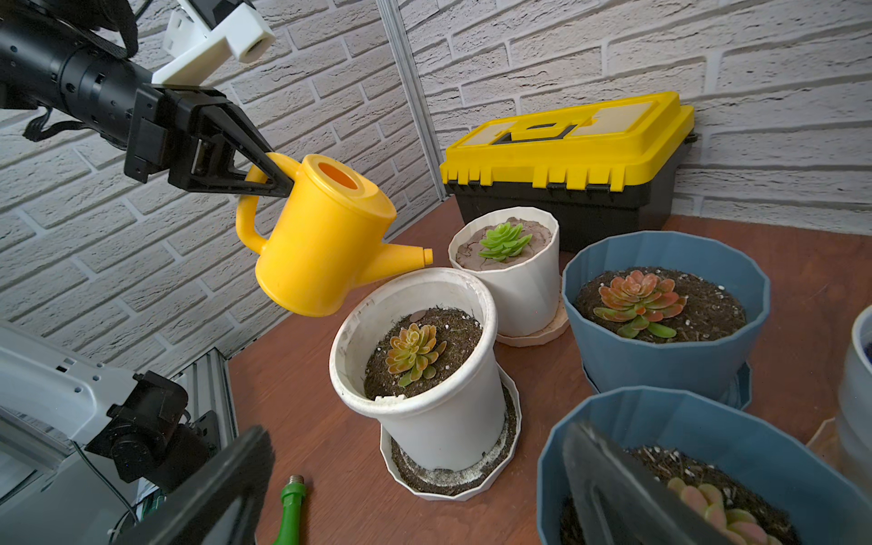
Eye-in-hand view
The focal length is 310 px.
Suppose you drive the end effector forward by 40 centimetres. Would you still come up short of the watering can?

Nope

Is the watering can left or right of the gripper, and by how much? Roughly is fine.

Left 8 centimetres

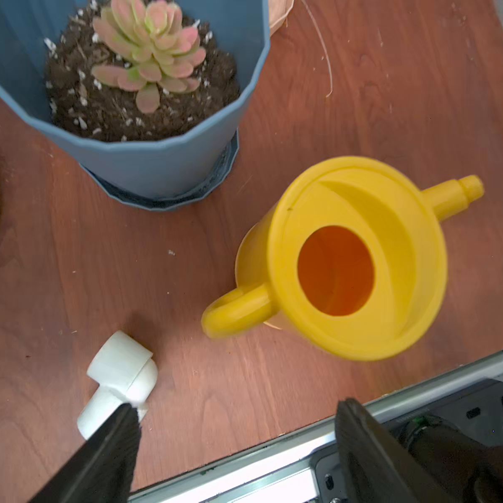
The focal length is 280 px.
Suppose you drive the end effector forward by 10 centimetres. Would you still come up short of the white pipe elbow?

Nope

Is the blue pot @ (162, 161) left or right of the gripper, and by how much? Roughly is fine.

Left 4 centimetres

